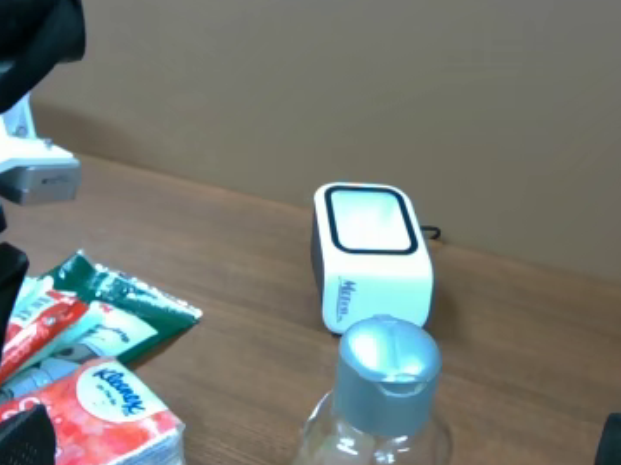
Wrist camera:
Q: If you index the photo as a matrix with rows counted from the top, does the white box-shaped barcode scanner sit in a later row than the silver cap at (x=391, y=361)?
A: no
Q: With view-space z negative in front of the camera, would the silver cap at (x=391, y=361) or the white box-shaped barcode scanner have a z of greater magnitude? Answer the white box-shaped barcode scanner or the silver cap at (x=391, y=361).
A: the white box-shaped barcode scanner
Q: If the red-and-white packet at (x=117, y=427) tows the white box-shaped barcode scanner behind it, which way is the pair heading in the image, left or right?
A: left
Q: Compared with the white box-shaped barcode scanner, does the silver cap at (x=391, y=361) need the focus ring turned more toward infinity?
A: no
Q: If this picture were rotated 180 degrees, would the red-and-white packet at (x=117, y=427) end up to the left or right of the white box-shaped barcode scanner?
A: right
